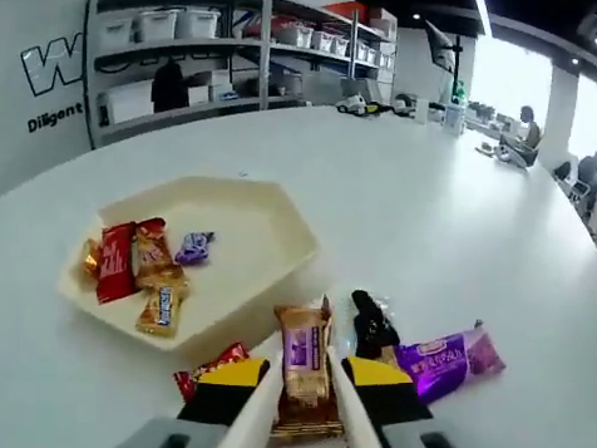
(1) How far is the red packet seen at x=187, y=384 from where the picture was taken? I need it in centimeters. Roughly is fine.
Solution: 10 cm
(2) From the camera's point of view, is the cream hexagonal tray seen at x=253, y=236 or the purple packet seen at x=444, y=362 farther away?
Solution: the cream hexagonal tray
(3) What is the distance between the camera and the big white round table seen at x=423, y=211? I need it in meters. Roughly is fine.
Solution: 0.29 m
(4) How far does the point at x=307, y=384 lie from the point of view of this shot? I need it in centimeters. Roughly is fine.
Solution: 10 cm
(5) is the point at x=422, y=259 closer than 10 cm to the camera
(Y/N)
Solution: N
